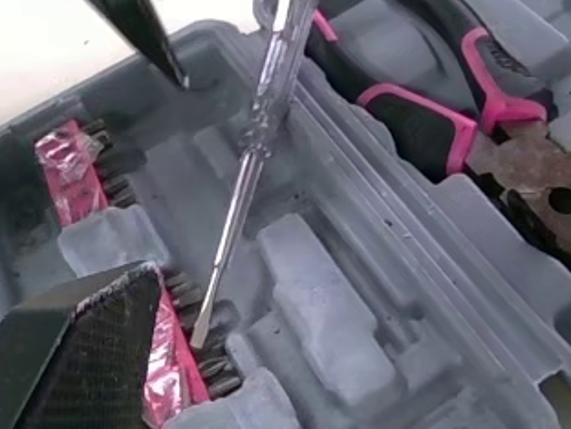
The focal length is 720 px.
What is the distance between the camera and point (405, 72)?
24.5 cm

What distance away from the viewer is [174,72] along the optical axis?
20.9 cm

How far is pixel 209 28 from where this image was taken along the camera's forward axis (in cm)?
25.9

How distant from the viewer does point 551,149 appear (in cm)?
20.1

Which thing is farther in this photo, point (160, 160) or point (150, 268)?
point (160, 160)

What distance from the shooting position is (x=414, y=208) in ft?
0.658

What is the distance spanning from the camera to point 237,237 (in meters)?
0.217

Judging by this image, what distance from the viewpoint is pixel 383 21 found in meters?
0.263

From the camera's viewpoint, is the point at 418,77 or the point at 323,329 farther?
the point at 418,77

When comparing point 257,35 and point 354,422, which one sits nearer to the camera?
point 354,422

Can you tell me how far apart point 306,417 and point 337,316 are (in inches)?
1.07

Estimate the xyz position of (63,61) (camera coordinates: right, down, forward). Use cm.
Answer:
(-9.1, -6.3, 30.3)

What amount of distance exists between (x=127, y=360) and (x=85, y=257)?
13.5cm

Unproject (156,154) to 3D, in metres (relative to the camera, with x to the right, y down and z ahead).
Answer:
(-0.044, -0.020, 0.249)

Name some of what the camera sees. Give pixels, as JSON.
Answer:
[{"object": "clear-handled tester screwdriver", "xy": [246, 178]}]

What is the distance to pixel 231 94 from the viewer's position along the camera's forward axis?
0.831ft
